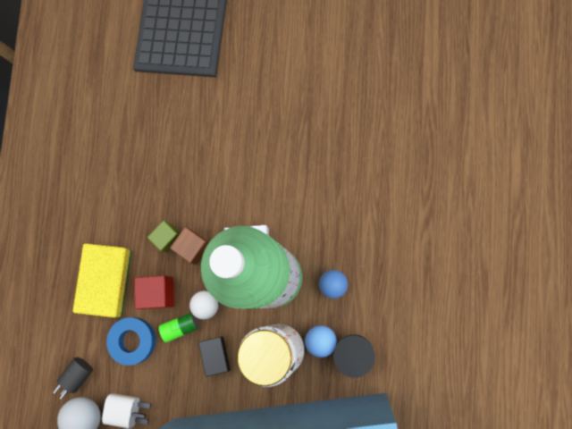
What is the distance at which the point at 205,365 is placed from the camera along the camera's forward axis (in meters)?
0.85

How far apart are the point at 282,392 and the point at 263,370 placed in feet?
0.49

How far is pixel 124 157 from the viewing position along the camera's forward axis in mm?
929

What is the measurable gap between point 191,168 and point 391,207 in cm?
30.2

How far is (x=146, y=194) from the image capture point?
0.92m

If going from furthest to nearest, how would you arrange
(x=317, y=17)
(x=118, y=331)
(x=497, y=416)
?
(x=317, y=17), (x=118, y=331), (x=497, y=416)

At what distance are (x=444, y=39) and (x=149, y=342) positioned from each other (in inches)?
24.18

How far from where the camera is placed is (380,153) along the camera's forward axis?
884 mm

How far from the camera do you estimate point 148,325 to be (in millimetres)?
875

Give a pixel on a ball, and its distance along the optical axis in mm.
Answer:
[320,340], 812 mm

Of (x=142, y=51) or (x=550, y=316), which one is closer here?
(x=550, y=316)

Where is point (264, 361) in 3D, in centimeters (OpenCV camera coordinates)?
(-2.6, 17.4, 71.9)

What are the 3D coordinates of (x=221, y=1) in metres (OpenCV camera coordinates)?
(-0.099, -0.327, 0.933)

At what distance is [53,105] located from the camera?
0.96m

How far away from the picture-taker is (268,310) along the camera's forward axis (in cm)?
86.9

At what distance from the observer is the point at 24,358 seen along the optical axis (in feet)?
2.95

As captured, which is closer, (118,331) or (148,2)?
(118,331)

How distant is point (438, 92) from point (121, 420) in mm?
645
